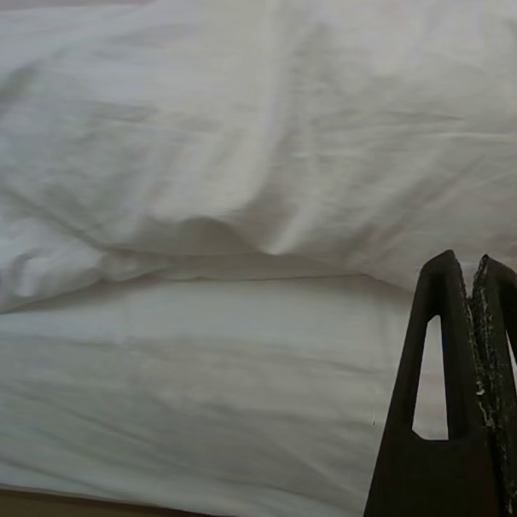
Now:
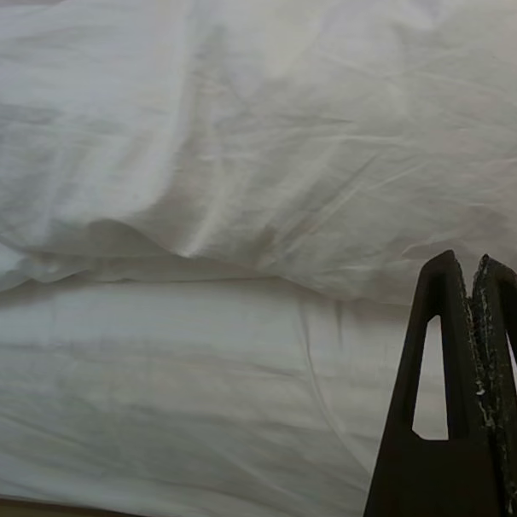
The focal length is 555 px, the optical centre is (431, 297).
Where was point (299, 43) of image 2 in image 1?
[404, 39]
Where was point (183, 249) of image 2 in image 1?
[271, 247]
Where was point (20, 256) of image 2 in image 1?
[100, 254]
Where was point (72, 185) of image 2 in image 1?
[166, 183]
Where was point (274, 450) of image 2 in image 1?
[348, 449]
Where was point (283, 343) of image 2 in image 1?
[362, 341]
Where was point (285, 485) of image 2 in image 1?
[355, 484]
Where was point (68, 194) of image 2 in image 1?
[161, 191]
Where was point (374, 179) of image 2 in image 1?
[481, 176]
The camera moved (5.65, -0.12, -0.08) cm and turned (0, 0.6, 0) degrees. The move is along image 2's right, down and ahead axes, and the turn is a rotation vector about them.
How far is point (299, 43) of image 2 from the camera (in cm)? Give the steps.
Match in image 1: (404, 39)
Lens distortion: small
Without the rotation = (404, 39) rotated by (0, -0.6, 0) degrees = (398, 39)
Parallax in x = 398 - 299 = 99 px
Pixels from centre = 398 - 431 = -33 px
Depth = (focal length × move right - pixels from centre × move ahead) / parallax = (555 × 5.65 - (-33) × (-0.08)) / 99 = (3135.75 - 2.64) / 99 = 3133.11 / 99 = 31.6 cm
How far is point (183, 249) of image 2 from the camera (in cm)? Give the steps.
Match in image 1: (271, 247)
Lens distortion: small
Without the rotation = (271, 247) rotated by (0, -0.6, 0) degrees = (265, 247)
Parallax in x = 265 - 183 = 82 px
Pixels from centre = 265 - 431 = -166 px
Depth = (focal length × move right - pixels from centre × move ahead) / parallax = (555 × 5.65 - (-166) × (-0.08)) / 82 = (3135.75 - 13.28) / 82 = 3122.47 / 82 = 38.1 cm
